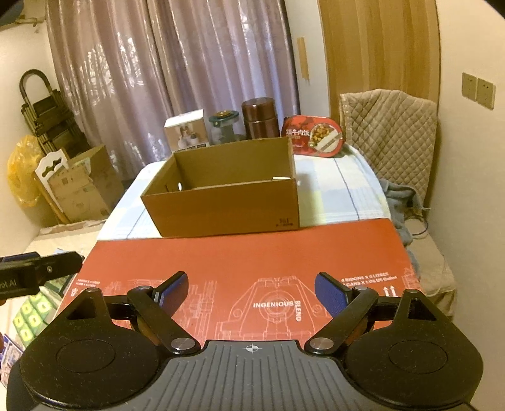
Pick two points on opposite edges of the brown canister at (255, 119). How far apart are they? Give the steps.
True span: about 10.7 cm
Edges: (243, 121), (277, 116)
Span in pixels = sqrt((277 - 243)^2 + (121 - 116)^2) = 34 px
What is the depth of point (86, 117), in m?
1.507
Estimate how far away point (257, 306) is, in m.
0.378
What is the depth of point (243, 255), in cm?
47.5
